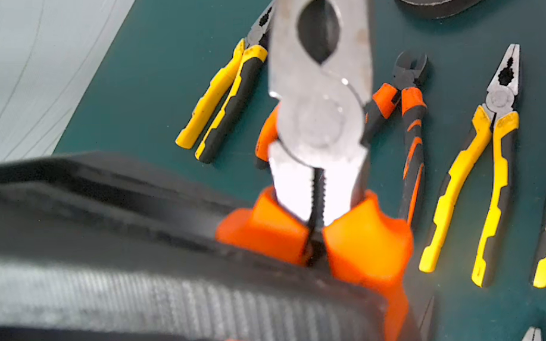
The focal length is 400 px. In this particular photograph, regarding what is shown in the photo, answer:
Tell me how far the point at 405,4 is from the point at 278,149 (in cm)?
33.0

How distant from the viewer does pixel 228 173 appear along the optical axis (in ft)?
1.426

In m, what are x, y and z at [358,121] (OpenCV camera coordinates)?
(0.016, -0.008, 0.071)

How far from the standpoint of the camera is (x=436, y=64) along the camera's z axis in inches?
12.93

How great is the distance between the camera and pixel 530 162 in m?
0.251

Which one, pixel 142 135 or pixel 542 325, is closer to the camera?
pixel 542 325

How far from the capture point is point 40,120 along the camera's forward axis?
669 millimetres

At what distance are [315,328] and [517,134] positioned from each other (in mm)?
266

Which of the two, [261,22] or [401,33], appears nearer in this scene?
[401,33]

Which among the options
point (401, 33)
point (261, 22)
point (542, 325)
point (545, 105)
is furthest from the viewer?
point (261, 22)

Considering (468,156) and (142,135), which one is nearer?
(468,156)

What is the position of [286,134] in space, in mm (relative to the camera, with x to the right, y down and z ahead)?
(3, -6, 75)

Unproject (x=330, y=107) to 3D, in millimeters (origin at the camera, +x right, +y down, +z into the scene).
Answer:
(11, -11, 73)

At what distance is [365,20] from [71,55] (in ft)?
2.166

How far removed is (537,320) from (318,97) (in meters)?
0.238

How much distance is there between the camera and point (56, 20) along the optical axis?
0.636 metres

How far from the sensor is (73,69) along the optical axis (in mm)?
666

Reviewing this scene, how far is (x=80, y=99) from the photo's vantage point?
2.241 ft

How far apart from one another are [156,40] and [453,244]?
18.70 inches

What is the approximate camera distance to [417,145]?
299 millimetres

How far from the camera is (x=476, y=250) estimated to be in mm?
257

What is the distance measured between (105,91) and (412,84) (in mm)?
445

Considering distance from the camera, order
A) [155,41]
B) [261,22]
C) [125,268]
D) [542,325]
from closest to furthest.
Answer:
[125,268], [542,325], [261,22], [155,41]
